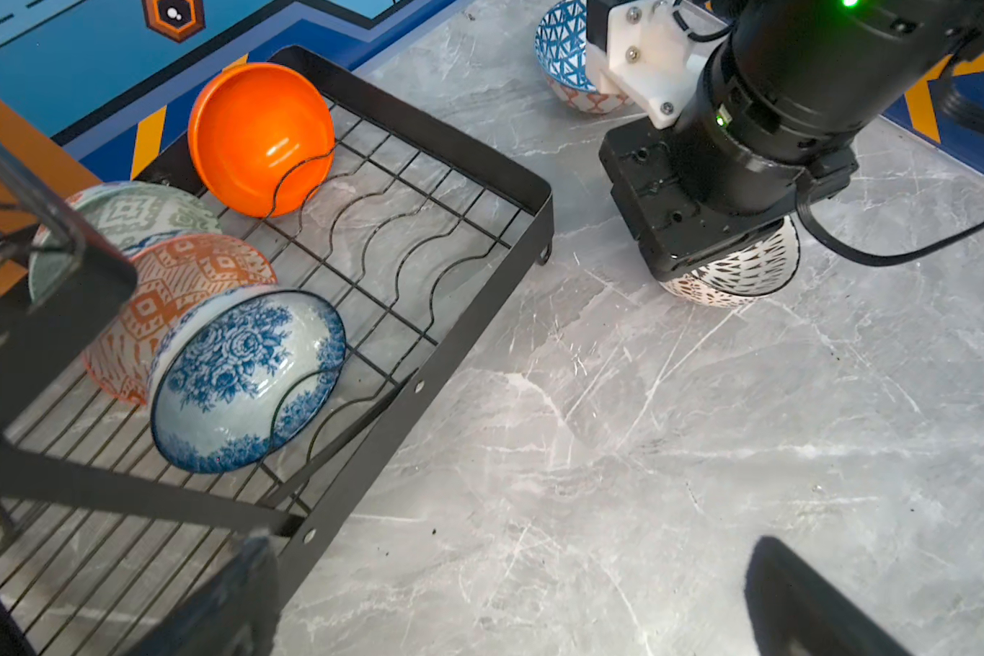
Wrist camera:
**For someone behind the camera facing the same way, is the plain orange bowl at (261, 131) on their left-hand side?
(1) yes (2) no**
1

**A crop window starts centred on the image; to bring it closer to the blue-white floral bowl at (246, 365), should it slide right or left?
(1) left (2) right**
1

